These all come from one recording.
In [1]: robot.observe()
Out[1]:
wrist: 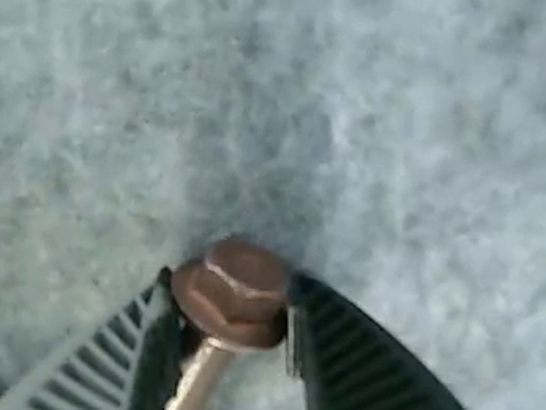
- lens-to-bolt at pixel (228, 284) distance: 10.8 centimeters
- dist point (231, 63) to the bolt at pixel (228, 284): 3.4 centimeters
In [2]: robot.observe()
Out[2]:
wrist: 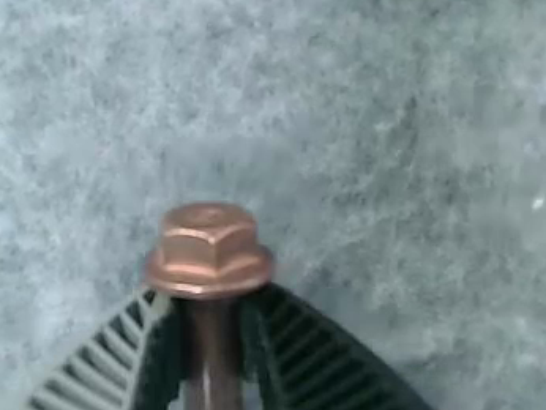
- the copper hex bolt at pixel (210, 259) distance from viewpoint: 10.5 centimeters
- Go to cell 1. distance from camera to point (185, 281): 11.0 centimeters
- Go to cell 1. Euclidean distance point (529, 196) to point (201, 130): 5.3 centimeters
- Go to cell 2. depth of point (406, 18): 14.1 centimeters
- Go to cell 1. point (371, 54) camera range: 10.8 centimeters
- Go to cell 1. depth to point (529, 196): 11.3 centimeters
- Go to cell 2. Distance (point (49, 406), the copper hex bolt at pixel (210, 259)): 3.0 centimeters
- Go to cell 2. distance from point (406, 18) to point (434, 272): 5.0 centimeters
